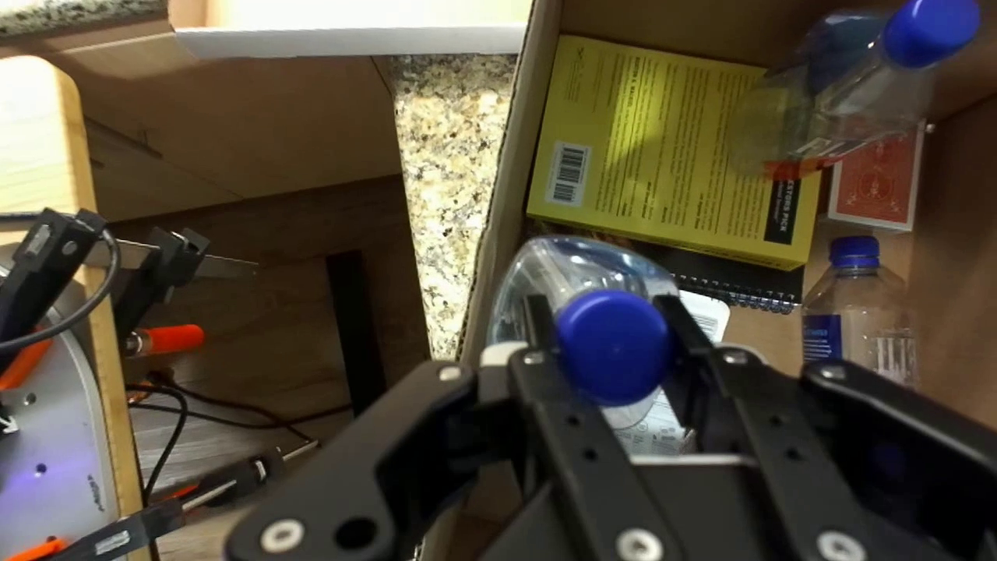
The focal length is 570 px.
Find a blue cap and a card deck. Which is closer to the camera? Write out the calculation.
Blue cap: at (614, 354), depth: about 14.9 cm
Card deck: at (877, 179), depth: about 43.7 cm
Depths: 14.9 < 43.7
Closer: blue cap
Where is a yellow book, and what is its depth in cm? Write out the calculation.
Location: (661, 148)
Edges: (663, 246), (700, 58)
Apparent span = sqrt((700 - 663)^2 + (246 - 58)^2) = 192 px
Actual span: about 14.4 cm
Distance = focal length * actual span / apparent span = 570 * 14.4 / 192 = 42.8 cm
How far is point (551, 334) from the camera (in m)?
0.14
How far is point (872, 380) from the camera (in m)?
0.12
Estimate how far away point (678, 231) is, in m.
0.42
